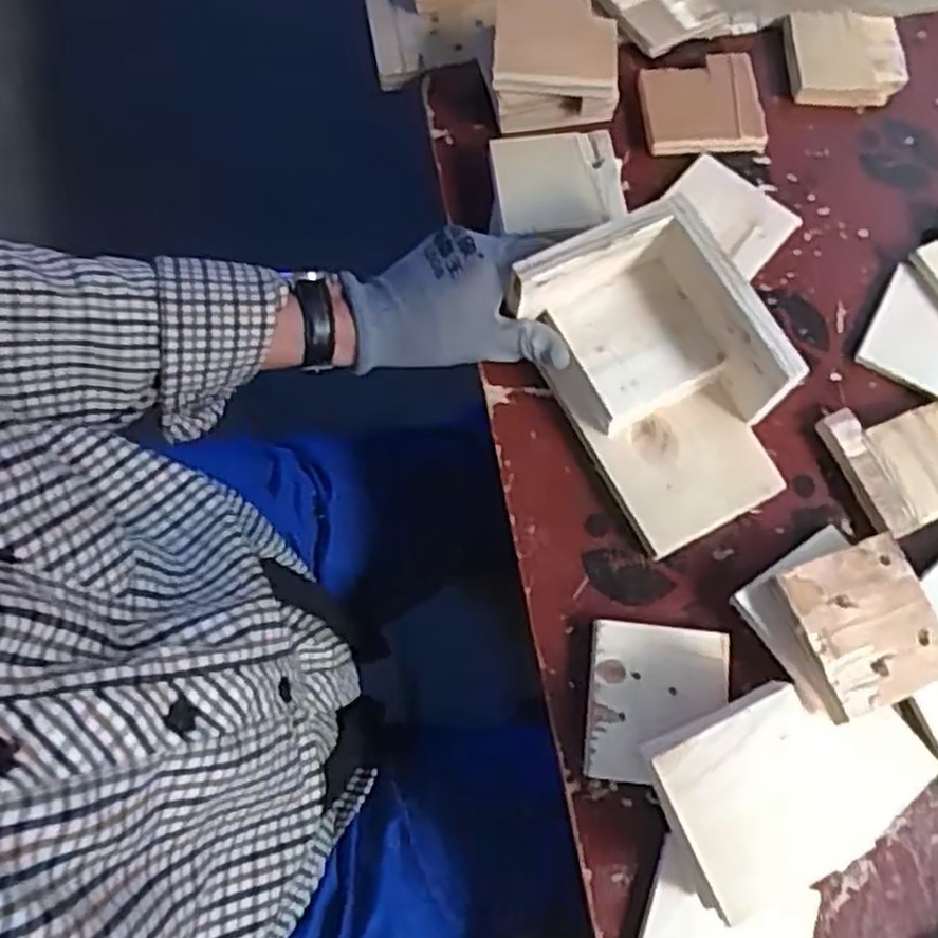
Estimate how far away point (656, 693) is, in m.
0.509
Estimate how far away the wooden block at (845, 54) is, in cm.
70.1
